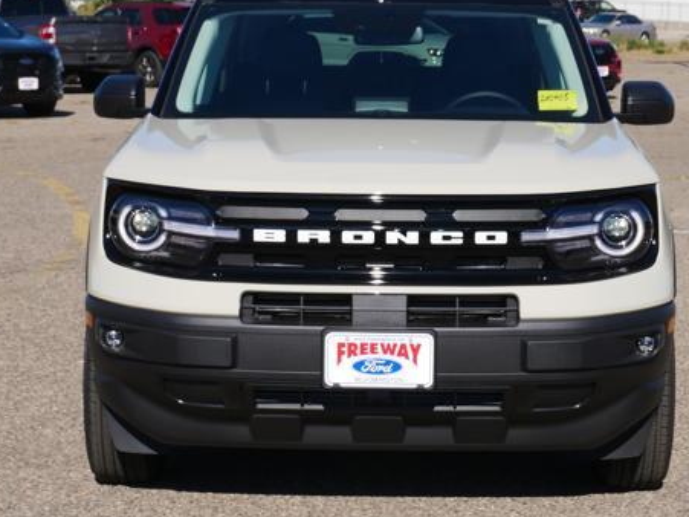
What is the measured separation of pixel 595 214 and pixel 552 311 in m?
0.34

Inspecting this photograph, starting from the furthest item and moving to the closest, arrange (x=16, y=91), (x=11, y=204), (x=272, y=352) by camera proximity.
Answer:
(x=16, y=91), (x=11, y=204), (x=272, y=352)

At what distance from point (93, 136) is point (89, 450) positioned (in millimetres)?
16156

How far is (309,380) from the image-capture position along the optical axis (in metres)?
5.20

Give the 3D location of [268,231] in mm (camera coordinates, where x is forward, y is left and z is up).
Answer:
(5242, 227, 80)

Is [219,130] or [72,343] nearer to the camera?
[219,130]

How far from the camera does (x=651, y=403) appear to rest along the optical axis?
217 inches

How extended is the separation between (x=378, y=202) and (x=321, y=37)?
5.21 feet

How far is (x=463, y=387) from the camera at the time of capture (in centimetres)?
520

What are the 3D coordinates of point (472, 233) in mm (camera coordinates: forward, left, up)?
(5229, -382, 75)

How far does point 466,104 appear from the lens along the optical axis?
646 centimetres

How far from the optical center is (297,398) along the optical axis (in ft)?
17.4

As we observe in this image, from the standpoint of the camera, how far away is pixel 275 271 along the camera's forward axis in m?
5.25

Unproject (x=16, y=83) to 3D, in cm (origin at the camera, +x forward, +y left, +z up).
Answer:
(2489, 463, 247)

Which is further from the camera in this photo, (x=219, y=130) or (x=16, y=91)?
(x=16, y=91)

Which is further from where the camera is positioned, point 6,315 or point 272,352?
point 6,315

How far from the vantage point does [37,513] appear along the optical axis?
5.66m

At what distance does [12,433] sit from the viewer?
674 cm

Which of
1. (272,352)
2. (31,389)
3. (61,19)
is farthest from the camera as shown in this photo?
(61,19)

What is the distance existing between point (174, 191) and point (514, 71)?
1.76 metres

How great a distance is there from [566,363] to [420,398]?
1.46 feet

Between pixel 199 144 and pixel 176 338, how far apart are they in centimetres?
76

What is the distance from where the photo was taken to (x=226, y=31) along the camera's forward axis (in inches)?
267
